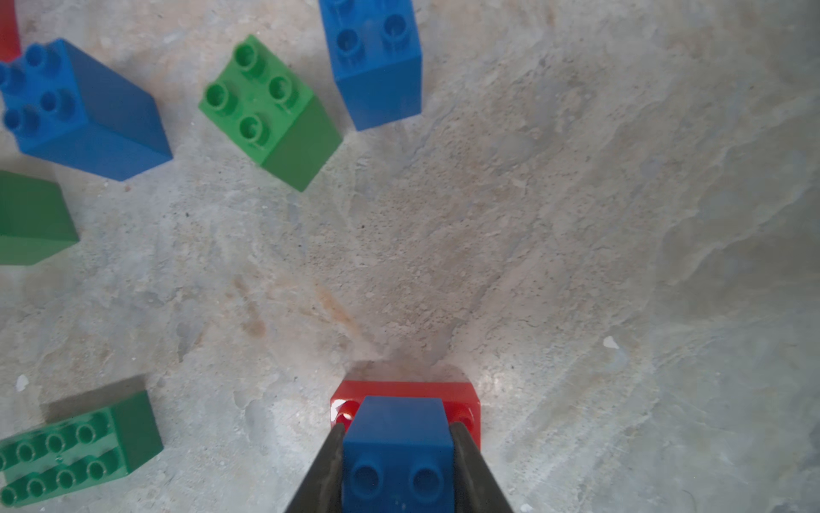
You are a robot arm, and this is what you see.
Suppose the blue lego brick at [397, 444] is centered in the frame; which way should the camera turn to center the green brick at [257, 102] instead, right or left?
left

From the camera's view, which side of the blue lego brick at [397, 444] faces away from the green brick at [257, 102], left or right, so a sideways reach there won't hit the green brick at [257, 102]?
right

